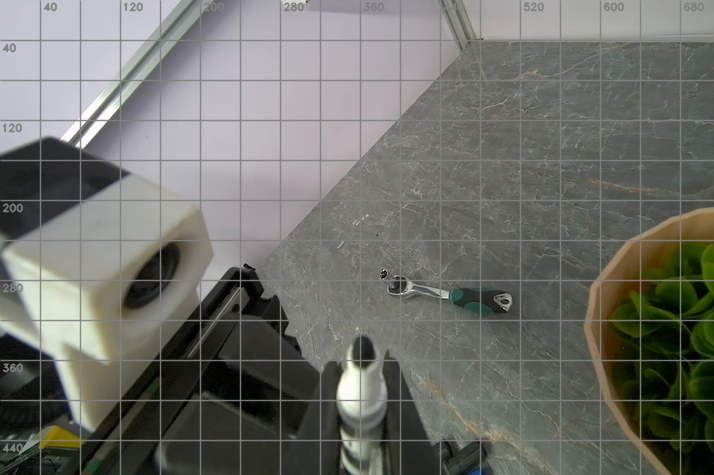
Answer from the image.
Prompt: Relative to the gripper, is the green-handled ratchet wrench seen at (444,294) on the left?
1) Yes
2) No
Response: 2

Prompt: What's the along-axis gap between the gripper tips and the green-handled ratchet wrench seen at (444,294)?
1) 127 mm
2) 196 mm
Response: 2

